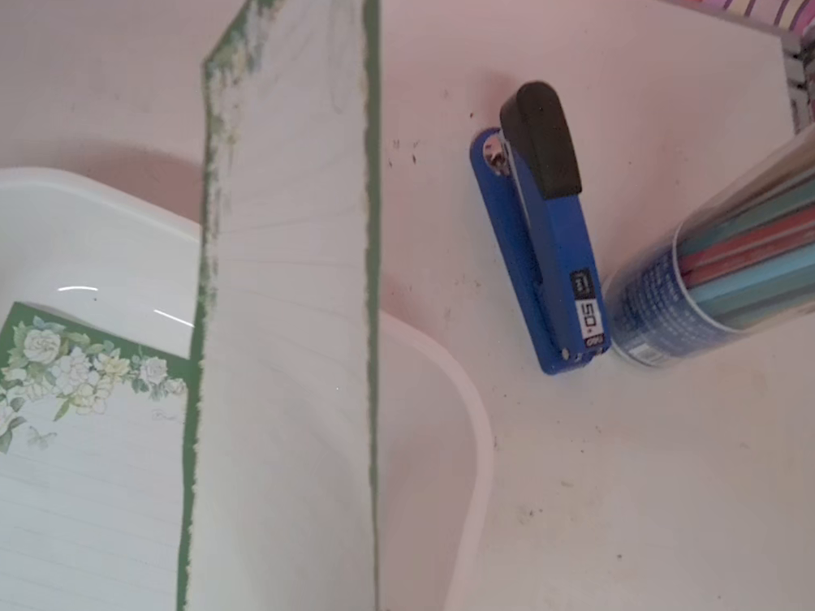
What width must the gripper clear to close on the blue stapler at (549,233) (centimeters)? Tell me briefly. Measured across, the blue stapler at (549,233) comes to 5.3 cm.
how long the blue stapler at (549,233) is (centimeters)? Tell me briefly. The longest side of the blue stapler at (549,233) is approximately 15.3 cm.
